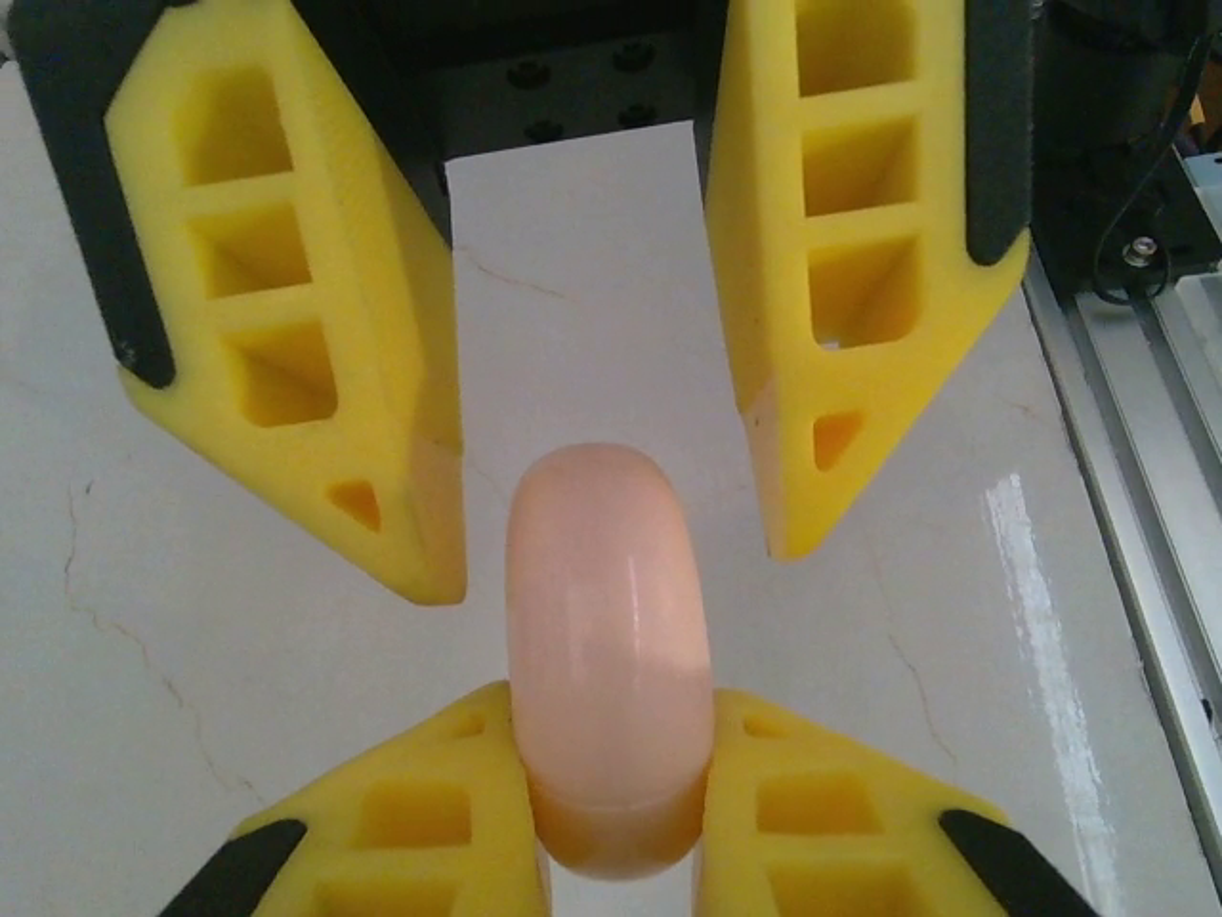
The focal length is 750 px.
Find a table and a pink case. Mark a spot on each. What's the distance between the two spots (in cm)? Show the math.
Table: at (1012, 554), depth ≈ 29.6 cm
Pink case: at (608, 631), depth ≈ 6.8 cm
Gap across the image ≈ 16.1 cm
Depth gap = 29.6 - 6.8 = 22.8 cm
Total distance = √(gap across the image² + depth gap²) = √(16.1² + 22.8²) = 27.9 cm
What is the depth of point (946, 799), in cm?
6.3
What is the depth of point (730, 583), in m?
0.311
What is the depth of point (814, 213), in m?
0.081
